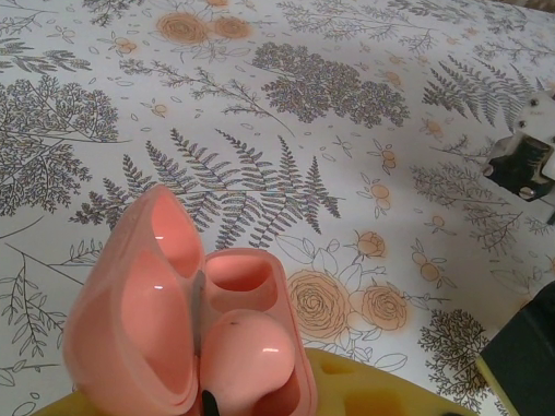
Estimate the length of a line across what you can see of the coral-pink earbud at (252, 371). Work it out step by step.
Physical size ~ 1.4 cm
Edges: (200, 364), (289, 377)
Size in the image = sqrt((289 - 200)**2 + (377 - 364)**2) = 90 px
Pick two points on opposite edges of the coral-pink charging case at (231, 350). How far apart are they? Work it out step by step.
Physical size ~ 3.9 cm
Edges: (90, 276), (316, 395)
Size in the image = sqrt((316 - 90)**2 + (395 - 276)**2) = 255 px
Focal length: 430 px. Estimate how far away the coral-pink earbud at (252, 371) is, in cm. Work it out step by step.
Distance from the camera = focal length * physical size / size in the image = 430 * 1.4 / 90 = 6.7 cm
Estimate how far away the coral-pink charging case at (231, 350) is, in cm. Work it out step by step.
Distance from the camera = focal length * physical size / size in the image = 430 * 3.9 / 255 = 6.6 cm
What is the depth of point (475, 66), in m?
0.403
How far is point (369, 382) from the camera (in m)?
0.071
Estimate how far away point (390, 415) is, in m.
0.068
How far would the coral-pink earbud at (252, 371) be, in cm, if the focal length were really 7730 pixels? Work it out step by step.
Distance from the camera = focal length * physical size / size in the image = 7730 * 1.4 / 90 = 120.2 cm
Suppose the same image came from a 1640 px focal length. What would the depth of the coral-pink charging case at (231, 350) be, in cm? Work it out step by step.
Distance from the camera = focal length * physical size / size in the image = 1640 * 3.9 / 255 = 25.1 cm
